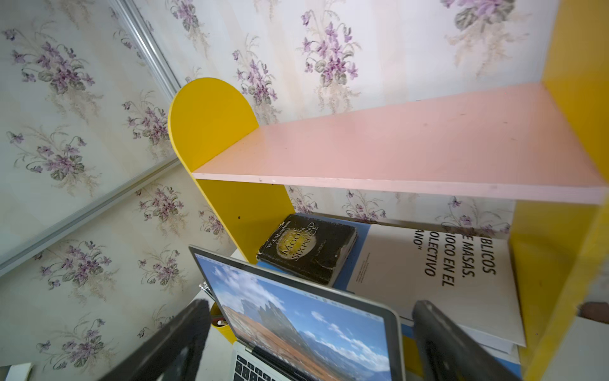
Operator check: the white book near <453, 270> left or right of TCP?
Right.
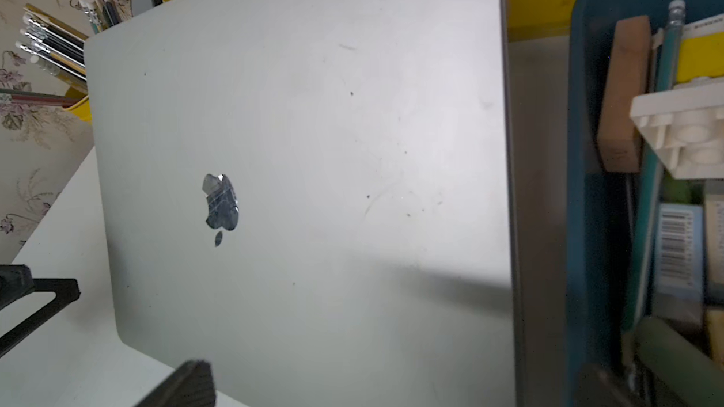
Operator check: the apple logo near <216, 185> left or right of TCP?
Left.
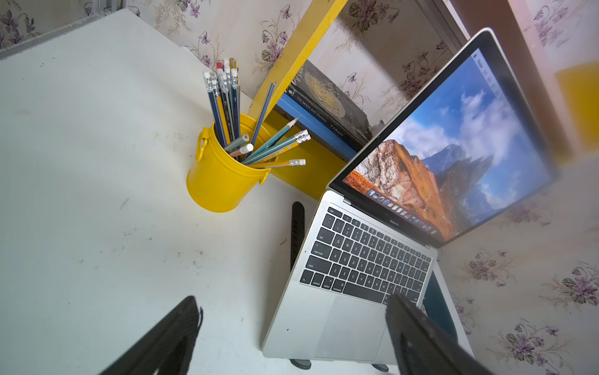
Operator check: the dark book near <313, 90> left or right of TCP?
Right.
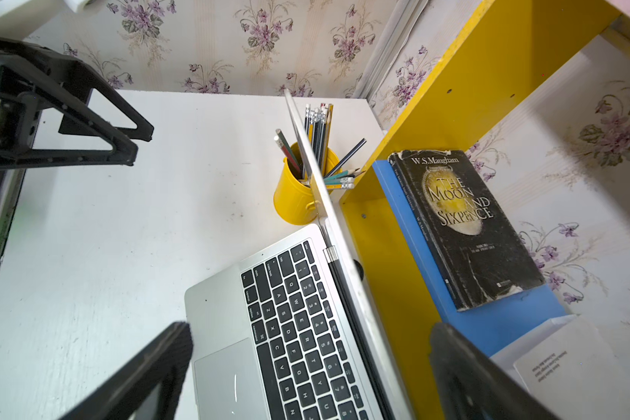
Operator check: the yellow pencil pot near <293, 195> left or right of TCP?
Left.
